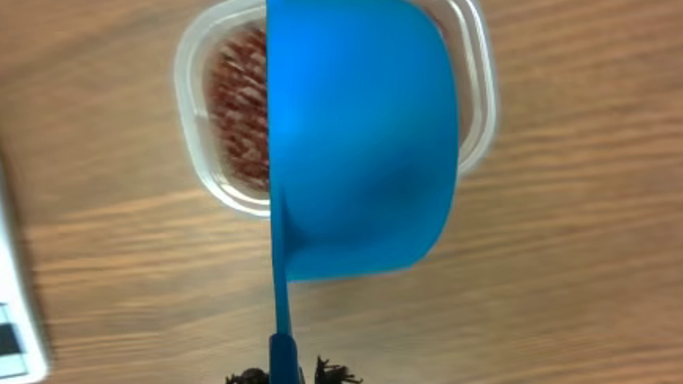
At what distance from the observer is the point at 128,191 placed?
1.089 feet

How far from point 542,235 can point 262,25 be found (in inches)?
8.73

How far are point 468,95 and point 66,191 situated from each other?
0.26m

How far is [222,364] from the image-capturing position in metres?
0.35

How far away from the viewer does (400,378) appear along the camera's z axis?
1.155 ft

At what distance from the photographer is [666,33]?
1.095 feet

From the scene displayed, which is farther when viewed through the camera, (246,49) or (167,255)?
(167,255)

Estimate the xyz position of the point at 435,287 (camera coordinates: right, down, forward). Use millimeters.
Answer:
(62, 64, 346)

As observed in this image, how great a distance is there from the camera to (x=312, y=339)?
13.66 inches

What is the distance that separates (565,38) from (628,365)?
0.22 meters

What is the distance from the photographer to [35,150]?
0.33 m

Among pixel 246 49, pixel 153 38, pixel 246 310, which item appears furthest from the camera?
pixel 246 310

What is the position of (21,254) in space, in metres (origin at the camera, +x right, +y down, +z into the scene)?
(-0.221, 0.043, 0.334)

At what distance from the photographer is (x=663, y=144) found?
34.1 cm

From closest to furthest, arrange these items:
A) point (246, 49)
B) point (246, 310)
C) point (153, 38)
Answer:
point (246, 49), point (153, 38), point (246, 310)

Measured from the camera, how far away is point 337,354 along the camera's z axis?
1.144 ft

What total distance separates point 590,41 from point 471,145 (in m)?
0.13

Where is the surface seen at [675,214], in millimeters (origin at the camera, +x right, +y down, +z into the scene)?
(217, 15, 346)

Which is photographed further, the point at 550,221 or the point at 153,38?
the point at 550,221

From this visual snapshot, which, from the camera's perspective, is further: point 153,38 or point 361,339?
point 361,339

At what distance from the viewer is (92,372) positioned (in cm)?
34.4

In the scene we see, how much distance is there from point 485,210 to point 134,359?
262mm

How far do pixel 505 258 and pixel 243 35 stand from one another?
0.717ft
